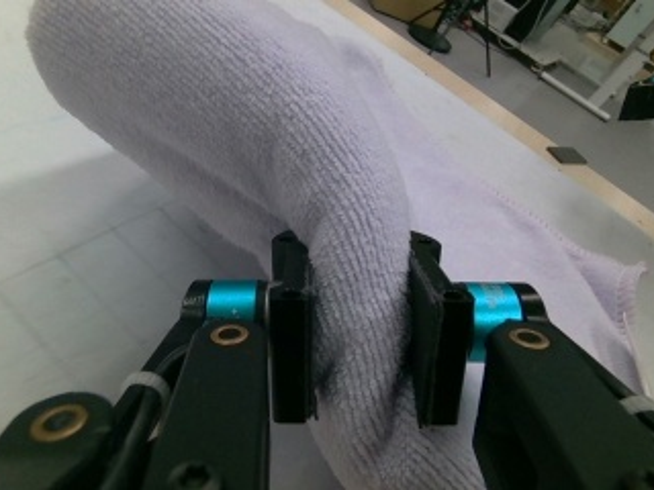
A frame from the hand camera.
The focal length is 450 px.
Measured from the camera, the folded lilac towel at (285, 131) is 0.090 metres away.
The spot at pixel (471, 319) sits 0.075 metres from the camera.
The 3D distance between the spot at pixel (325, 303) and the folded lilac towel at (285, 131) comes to 0.035 metres.
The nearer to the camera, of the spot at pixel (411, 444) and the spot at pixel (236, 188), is the spot at pixel (411, 444).
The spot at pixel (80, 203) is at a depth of 0.152 metres.
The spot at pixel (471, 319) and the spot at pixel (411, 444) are 0.027 metres apart.
